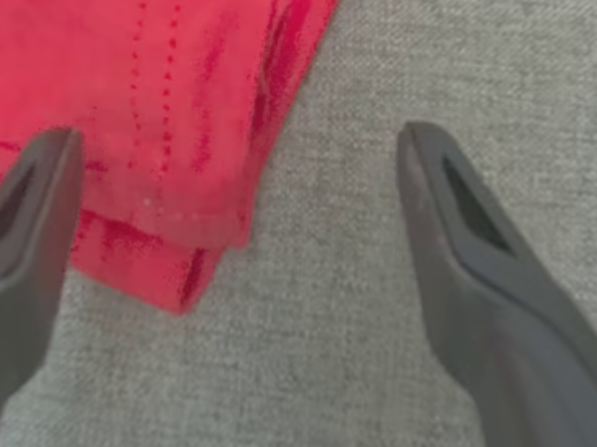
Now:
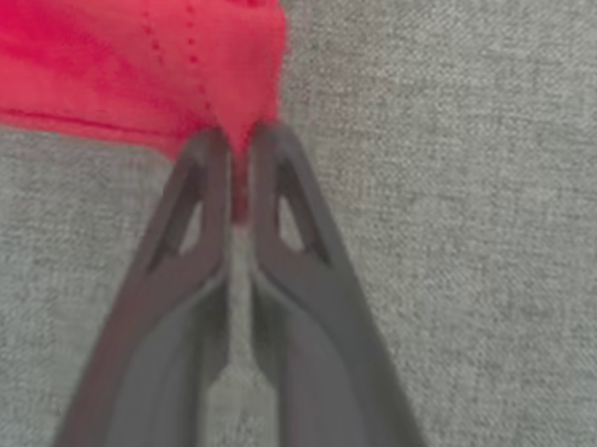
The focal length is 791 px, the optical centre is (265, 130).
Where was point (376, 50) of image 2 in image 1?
out of view
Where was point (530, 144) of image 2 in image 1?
out of view
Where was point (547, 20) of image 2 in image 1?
out of view
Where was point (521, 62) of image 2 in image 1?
out of view
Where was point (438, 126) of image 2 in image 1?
out of view
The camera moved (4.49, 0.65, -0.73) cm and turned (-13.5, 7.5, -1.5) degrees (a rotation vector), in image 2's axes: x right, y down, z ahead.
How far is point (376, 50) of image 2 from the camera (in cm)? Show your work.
In image 1: out of view, so can't triangulate
Depth ≈ 12.9 cm
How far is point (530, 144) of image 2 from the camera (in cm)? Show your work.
In image 1: out of view, so can't triangulate
Depth ≈ 12.9 cm
